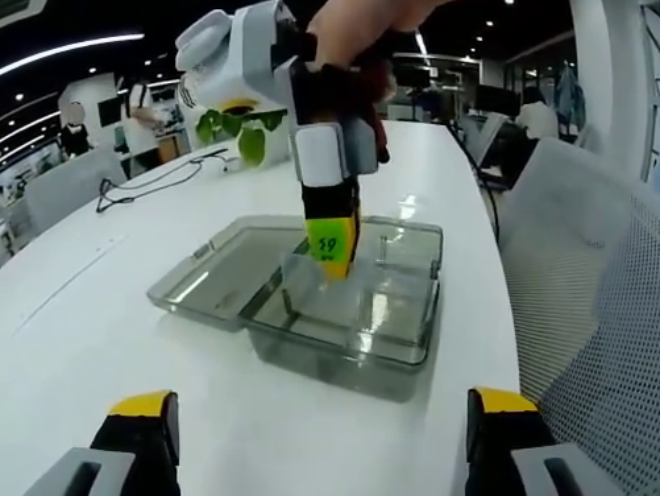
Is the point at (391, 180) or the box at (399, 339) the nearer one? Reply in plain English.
Should be the box at (399, 339).
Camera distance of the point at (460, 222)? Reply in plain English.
Depth: 36.6cm.
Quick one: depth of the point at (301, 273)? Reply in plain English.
About 23.5cm from the camera.
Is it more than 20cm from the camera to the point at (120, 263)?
Yes.
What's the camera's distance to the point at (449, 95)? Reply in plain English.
It's 388.3cm away.
